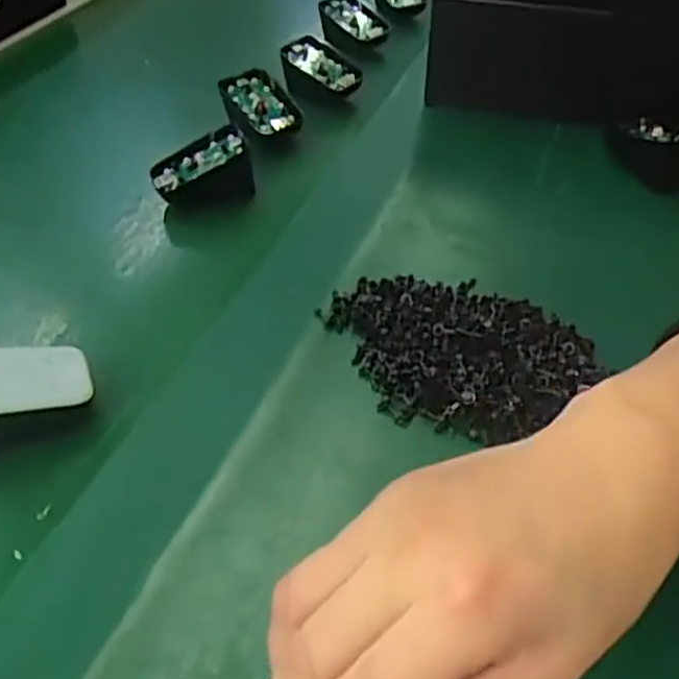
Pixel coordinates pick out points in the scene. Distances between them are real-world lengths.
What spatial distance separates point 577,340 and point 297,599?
238mm

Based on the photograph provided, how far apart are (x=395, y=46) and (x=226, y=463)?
0.493 m

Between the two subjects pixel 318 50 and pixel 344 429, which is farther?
pixel 318 50

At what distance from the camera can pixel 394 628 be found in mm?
184

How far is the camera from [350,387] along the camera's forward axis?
378 mm

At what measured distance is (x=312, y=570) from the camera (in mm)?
214

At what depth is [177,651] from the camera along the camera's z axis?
0.279 metres

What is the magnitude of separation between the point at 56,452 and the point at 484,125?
431 millimetres

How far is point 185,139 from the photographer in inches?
36.89

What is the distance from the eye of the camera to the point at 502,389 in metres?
0.360

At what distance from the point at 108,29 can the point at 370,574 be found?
2.563 ft

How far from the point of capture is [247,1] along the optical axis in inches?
41.99

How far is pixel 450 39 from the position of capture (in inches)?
21.64

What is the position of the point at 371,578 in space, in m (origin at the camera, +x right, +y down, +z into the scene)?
(0.009, 0.064, 0.196)

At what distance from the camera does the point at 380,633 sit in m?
0.187

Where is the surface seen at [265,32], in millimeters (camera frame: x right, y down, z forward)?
(-117, -484, 1150)

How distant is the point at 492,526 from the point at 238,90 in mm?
453

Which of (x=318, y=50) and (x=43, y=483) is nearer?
(x=43, y=483)

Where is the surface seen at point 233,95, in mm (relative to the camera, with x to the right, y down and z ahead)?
(-81, -187, 558)

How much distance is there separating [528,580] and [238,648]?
146mm

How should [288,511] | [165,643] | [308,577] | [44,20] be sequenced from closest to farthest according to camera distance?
[308,577]
[165,643]
[288,511]
[44,20]

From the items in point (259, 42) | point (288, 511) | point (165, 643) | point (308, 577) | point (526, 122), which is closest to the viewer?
point (308, 577)

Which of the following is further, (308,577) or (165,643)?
(165,643)
